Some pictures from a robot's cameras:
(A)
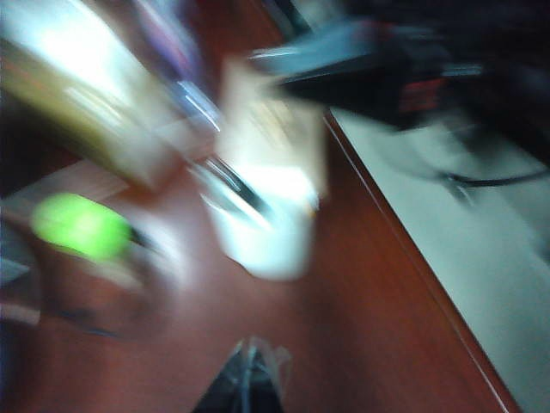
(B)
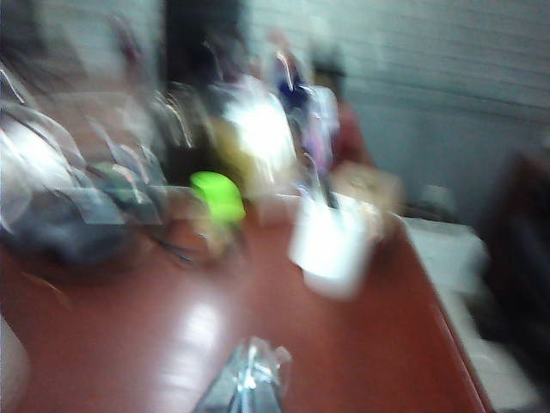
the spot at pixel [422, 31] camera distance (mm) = 1555
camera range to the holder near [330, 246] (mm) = 488
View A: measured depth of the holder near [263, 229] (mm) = 357
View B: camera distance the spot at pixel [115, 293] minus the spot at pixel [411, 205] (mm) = -1427
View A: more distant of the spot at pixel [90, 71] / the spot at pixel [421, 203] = spot at pixel [421, 203]
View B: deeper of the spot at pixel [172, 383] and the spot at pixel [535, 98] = spot at pixel [535, 98]
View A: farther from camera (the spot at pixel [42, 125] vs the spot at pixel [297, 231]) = spot at pixel [42, 125]
